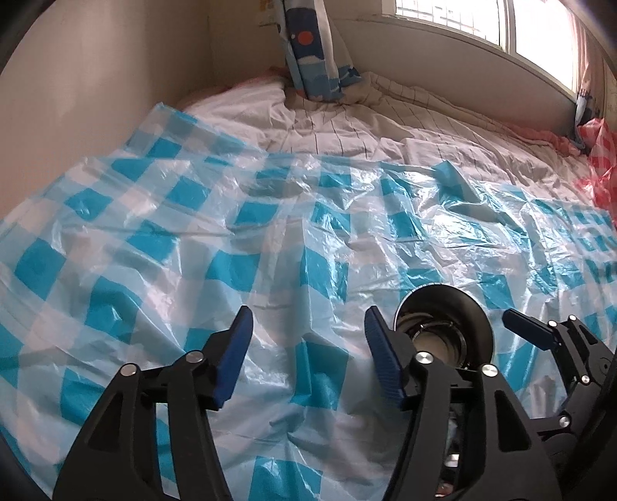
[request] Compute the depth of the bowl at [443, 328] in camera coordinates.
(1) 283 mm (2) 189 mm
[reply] 2
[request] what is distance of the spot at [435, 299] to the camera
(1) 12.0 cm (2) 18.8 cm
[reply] 2
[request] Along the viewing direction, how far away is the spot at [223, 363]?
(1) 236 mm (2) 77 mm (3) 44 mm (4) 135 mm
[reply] 2
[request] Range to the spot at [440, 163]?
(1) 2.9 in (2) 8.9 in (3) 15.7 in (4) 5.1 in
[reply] 3
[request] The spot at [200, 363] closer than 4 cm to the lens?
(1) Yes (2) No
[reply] 2
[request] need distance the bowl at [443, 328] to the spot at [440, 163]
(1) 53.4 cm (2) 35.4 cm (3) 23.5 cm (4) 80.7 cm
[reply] 2
